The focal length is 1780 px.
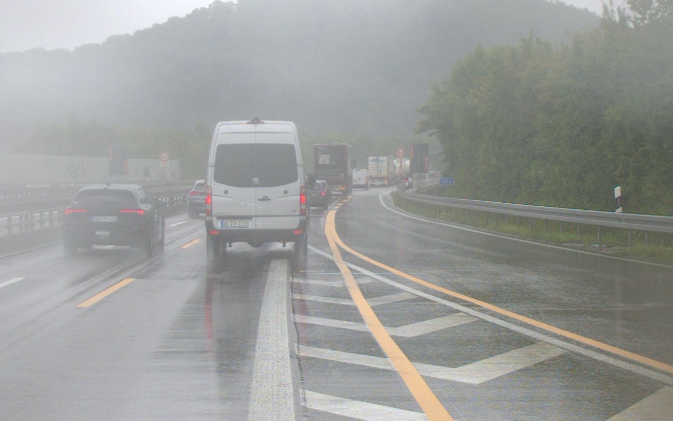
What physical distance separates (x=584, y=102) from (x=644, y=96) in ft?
23.5

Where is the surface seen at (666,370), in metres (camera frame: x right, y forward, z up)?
(2.60, 14.13, -1.25)

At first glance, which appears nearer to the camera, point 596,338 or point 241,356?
point 596,338

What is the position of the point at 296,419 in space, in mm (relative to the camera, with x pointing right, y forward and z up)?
(-255, 11456, -1332)

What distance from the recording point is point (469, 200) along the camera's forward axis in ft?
222

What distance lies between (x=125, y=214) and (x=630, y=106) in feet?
66.5

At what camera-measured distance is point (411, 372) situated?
46.7 feet

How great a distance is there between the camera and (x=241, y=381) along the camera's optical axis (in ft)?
109

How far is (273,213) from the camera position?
33256 mm

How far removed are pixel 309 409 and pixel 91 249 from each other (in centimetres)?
2330

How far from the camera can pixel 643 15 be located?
5500cm

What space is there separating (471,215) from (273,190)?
3132 centimetres

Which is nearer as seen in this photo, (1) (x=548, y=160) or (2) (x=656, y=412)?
(2) (x=656, y=412)

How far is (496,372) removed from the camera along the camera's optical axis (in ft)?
46.6

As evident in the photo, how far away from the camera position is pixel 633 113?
4985 cm

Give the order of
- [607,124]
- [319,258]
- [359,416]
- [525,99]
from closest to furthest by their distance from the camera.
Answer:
[359,416] → [319,258] → [607,124] → [525,99]

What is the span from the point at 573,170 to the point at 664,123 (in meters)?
11.9

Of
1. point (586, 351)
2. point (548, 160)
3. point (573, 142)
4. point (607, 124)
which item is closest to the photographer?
point (586, 351)

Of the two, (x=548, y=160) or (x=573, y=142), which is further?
(x=548, y=160)

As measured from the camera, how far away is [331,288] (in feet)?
109

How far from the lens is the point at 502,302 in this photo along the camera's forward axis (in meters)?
22.0

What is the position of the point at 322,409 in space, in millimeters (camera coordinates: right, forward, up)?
(-92, 11757, -1303)

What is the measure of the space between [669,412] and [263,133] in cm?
2201
